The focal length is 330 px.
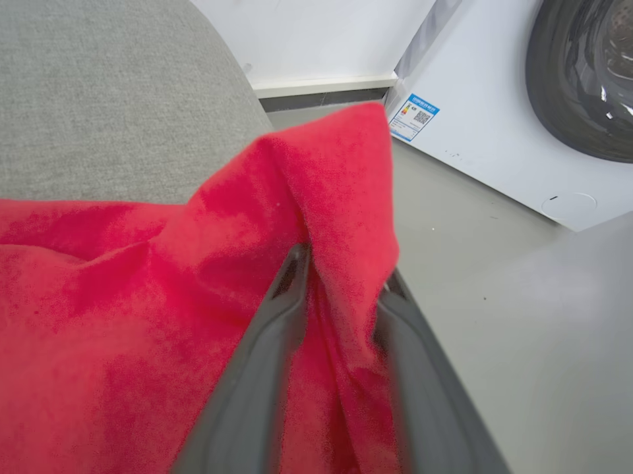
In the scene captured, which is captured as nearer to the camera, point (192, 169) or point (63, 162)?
point (63, 162)

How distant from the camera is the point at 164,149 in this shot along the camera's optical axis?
0.567 feet

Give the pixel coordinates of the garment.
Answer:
(78,316)

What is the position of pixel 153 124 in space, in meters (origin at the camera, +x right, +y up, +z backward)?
(-0.087, 0.061, -0.176)

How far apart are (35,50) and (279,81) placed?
0.495 m

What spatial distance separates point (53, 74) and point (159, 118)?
2.13 inches

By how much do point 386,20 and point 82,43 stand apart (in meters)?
0.570

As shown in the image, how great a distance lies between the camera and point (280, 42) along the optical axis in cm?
53.6

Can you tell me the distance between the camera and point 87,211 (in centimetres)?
14.0

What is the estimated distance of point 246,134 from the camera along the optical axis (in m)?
0.207

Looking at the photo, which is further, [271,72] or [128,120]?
[271,72]

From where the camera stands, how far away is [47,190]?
14.0cm

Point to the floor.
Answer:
(540,328)

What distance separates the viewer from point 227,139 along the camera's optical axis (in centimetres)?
19.5

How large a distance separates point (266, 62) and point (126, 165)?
483 millimetres

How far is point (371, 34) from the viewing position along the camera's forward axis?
608mm

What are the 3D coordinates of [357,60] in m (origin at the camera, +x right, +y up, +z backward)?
(0.085, 0.362, -0.653)

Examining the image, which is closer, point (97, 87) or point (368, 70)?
point (97, 87)

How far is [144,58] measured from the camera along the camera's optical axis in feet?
0.641
